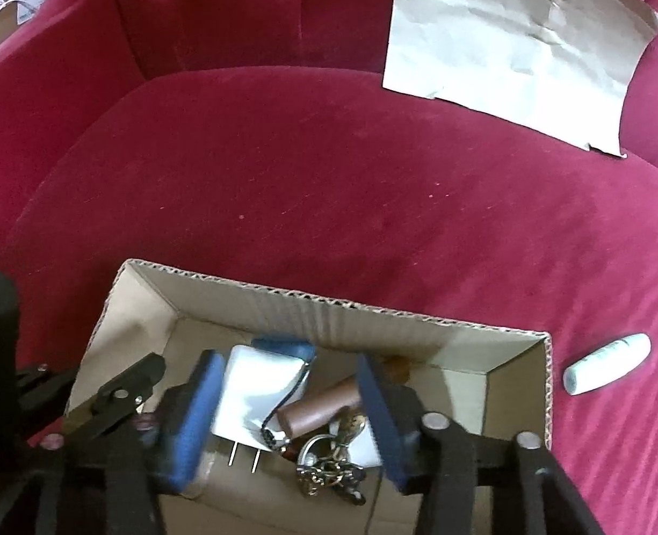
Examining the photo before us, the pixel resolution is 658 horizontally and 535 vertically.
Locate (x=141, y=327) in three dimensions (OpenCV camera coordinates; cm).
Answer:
(-10.5, 3.4, 16.2)

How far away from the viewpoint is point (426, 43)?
0.28 m

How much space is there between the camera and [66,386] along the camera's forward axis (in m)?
0.12

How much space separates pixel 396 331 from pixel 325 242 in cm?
9.7

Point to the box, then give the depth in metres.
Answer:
(485,334), 0.128 metres

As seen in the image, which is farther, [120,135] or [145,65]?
[145,65]

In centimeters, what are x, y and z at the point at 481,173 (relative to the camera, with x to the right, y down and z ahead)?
(12.8, -7.7, 24.6)

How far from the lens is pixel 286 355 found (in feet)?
0.53

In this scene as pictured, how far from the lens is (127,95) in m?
0.36

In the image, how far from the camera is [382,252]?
217mm

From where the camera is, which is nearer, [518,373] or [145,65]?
[518,373]

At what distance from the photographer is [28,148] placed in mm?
255

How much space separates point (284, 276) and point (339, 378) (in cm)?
7.4

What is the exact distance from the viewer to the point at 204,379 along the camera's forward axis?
92 mm

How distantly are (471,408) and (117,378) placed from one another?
7.77 inches

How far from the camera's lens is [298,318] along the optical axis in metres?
0.15

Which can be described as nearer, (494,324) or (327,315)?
(327,315)

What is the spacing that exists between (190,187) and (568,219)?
0.32 metres
